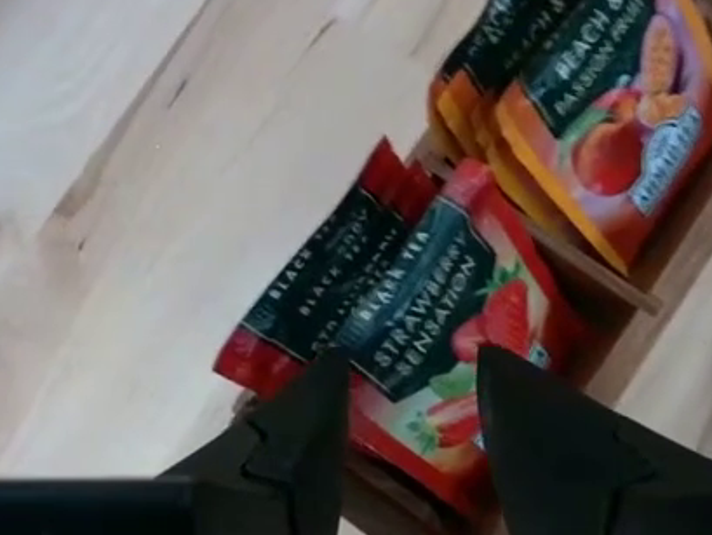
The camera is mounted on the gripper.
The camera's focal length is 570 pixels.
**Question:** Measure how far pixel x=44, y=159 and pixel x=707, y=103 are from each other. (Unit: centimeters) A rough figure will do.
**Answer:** 22 cm

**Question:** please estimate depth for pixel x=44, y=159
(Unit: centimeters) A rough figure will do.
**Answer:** 21 cm

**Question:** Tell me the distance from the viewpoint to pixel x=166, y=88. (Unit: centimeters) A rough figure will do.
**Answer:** 21 cm

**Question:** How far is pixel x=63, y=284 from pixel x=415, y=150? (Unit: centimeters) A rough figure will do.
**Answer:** 14 cm

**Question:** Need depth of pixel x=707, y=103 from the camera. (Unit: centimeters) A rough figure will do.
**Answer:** 16 cm

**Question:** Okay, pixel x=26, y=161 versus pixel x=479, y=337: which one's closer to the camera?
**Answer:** pixel x=479, y=337

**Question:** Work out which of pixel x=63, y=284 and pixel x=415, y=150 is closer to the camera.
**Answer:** pixel x=415, y=150

